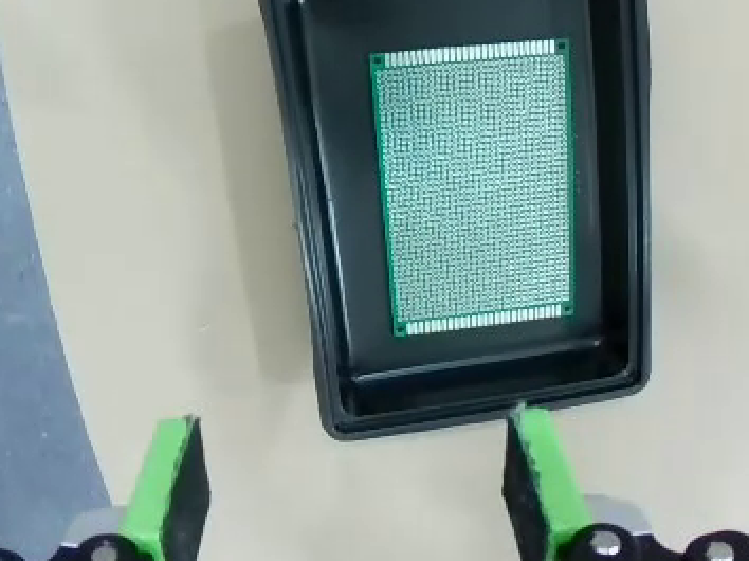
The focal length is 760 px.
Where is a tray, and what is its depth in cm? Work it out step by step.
Position in the image: (316, 227)
Edge pixels: (295, 201), (649, 150)
Size in pixels = √((649 − 295)² + (201 − 150)²) = 358 px
Actual size ≈ 13.3 cm
Distance from the camera = focal length × actual size / size in pixels = 760 × 13.3 / 358 = 28.2 cm
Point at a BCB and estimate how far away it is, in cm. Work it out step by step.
Position in the image: (477, 189)
Edge pixels: (468, 44), (492, 325)
Size in pixels = √((492 − 468)² + (325 − 44)²) = 282 px
Actual size ≈ 11.9 cm
Distance from the camera = focal length × actual size / size in pixels = 760 × 11.9 / 282 = 32.1 cm
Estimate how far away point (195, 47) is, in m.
0.286
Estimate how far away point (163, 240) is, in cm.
30.8
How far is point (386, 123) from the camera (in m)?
0.295
